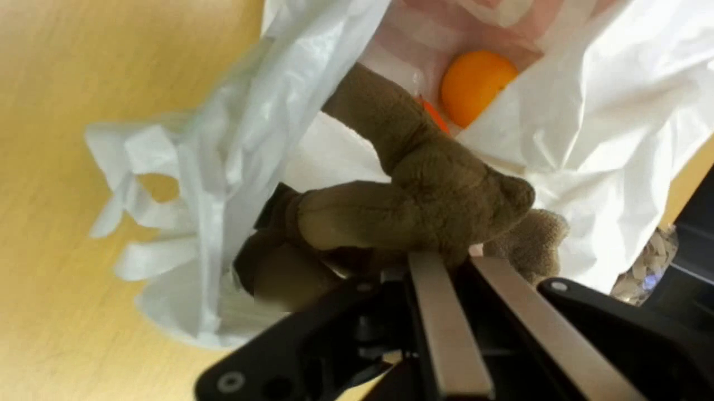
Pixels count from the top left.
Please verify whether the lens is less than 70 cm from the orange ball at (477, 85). Yes.
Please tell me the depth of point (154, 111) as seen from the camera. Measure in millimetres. Approx. 321 mm.
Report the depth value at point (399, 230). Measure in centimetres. Approx. 13.0 cm.
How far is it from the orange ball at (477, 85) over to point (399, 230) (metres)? Approx. 0.302 m.
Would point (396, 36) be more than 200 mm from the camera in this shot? Yes.
